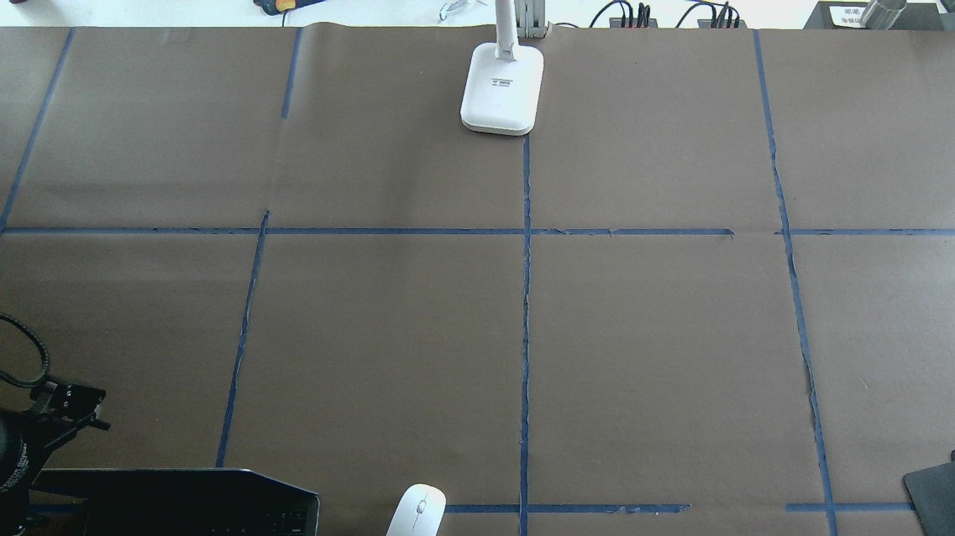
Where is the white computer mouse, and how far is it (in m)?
(418, 514), 0.729 m
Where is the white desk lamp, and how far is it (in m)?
(501, 96), 0.957 m
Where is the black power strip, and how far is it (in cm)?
(643, 18), 110.7 cm
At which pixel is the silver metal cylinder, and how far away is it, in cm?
(881, 14), 107.8 cm
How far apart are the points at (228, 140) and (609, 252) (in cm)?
63.7
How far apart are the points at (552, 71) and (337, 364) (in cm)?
60.1
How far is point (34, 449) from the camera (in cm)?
43.4
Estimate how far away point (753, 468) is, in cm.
77.5
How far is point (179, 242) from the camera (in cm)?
88.9
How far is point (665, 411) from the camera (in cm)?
79.7
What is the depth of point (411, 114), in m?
0.972
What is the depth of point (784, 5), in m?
1.201
